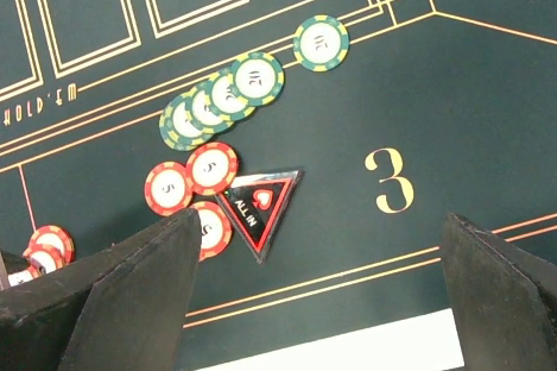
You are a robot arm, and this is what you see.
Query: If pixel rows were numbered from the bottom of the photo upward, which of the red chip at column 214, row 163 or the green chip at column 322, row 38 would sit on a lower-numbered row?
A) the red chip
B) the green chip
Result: A)
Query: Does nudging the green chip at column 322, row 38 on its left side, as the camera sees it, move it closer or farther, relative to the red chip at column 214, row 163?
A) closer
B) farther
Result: B)
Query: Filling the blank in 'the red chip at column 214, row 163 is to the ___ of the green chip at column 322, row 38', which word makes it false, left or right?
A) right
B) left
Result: A)
